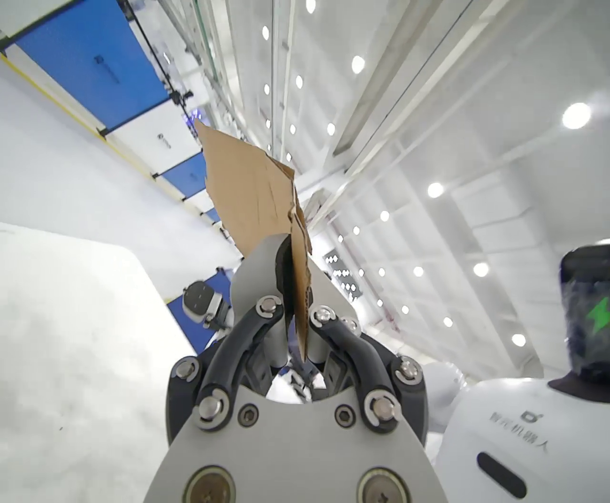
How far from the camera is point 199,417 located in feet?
0.187

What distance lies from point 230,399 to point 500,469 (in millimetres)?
389

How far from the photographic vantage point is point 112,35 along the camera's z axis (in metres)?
1.878

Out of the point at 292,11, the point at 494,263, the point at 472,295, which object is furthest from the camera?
the point at 472,295

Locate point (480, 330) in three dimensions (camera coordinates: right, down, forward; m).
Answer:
(4.801, 1.916, 5.756)

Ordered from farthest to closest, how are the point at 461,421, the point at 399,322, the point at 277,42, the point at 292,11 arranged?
the point at 399,322
the point at 277,42
the point at 292,11
the point at 461,421

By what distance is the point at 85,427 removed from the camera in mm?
286

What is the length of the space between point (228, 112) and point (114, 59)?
16.180ft

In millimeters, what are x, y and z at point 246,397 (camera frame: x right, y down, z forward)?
(-14, 39, 63)

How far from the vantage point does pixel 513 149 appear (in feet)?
12.581

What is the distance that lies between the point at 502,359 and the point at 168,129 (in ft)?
28.193

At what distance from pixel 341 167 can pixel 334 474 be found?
776.3 centimetres

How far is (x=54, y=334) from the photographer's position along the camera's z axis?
32.2 cm

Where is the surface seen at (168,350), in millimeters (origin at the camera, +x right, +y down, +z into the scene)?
(-330, 239, 575)

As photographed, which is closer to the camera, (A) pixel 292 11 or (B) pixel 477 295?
(A) pixel 292 11

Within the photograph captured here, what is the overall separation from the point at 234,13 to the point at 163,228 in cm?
552.7

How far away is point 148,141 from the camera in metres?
3.284

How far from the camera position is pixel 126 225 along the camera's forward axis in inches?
87.44

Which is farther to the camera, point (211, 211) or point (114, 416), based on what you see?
point (211, 211)

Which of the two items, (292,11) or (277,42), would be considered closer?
(292,11)

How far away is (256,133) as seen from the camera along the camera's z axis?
24.336 ft

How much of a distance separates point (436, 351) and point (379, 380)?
8718 millimetres

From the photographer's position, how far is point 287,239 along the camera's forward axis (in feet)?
0.396
